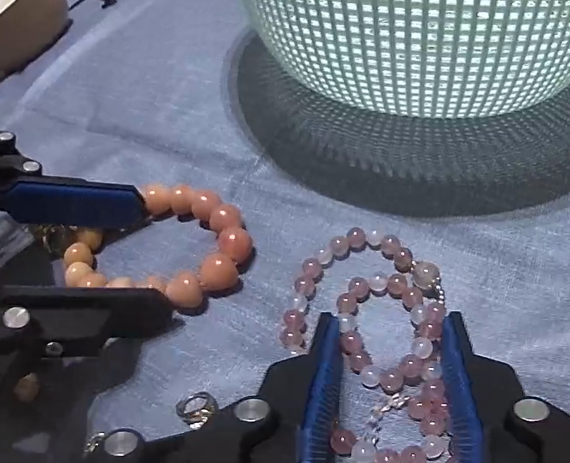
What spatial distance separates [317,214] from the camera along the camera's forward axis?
14.5 centimetres

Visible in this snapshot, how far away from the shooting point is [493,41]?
0.108 metres

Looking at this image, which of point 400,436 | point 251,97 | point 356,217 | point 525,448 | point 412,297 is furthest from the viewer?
point 251,97

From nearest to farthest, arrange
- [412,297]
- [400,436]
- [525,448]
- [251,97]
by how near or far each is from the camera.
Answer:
[525,448]
[400,436]
[412,297]
[251,97]

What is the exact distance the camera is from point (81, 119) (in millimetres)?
221

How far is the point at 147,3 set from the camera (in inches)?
12.35

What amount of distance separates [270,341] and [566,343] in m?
0.082

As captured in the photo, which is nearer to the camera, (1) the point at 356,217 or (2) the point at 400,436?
(2) the point at 400,436

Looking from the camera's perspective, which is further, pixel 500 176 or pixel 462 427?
pixel 500 176

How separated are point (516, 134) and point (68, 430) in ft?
0.617

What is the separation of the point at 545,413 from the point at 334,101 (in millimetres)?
147

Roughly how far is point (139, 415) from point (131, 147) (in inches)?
4.71

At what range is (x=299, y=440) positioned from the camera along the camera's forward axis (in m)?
0.074

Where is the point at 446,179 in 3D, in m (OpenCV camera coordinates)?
(0.055, -0.018, 0.142)

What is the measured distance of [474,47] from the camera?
0.368 ft

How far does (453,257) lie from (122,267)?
111 mm

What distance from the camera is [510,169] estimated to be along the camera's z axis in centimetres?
13.9

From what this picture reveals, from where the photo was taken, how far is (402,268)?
125 mm

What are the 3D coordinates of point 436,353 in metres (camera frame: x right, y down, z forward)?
(0.039, 0.033, 0.108)

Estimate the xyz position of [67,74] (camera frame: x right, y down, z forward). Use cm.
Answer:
(-15.8, -10.4, 26.8)

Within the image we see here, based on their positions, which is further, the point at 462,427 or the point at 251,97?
the point at 251,97

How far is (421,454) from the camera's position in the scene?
93 mm

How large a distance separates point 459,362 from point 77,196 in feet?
0.428
